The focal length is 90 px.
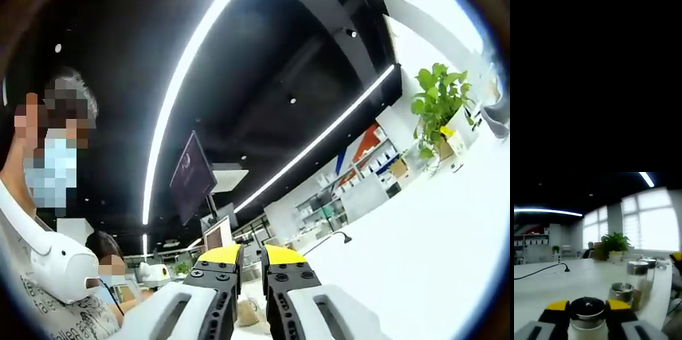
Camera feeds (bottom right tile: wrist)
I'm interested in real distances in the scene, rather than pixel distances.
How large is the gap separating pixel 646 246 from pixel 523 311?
270.3cm

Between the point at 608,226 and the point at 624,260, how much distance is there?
2.384m

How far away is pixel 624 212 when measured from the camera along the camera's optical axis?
2.751 m

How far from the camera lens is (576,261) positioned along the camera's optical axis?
47.66 inches

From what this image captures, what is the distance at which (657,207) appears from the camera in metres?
1.912

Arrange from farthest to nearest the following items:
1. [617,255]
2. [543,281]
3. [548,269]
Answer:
[617,255] → [548,269] → [543,281]

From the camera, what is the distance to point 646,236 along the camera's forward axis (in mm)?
2311

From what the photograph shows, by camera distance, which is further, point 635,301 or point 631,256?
point 631,256

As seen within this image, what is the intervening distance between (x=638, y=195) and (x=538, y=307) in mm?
3267

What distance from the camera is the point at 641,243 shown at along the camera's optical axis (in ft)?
8.000

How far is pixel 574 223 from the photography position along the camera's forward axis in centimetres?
529.2

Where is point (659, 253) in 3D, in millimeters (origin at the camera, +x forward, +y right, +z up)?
(2020, 1615, 92)

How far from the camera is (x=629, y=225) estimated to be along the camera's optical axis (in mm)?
2660

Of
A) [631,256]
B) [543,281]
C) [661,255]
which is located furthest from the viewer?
[661,255]

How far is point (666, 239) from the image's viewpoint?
1.865m

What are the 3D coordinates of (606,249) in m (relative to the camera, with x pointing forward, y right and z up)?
(1.163, 0.104, 0.081)

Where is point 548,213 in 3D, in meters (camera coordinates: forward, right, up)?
(4.089, -2.580, 2.325)

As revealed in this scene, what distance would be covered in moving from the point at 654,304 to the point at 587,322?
0.228 m

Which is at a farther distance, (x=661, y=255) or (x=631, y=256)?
(x=661, y=255)

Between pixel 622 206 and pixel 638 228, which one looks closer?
pixel 638 228

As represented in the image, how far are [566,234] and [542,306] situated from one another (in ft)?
18.694

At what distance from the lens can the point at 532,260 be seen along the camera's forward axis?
120.3 cm

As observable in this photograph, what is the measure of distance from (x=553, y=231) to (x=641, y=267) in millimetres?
5579
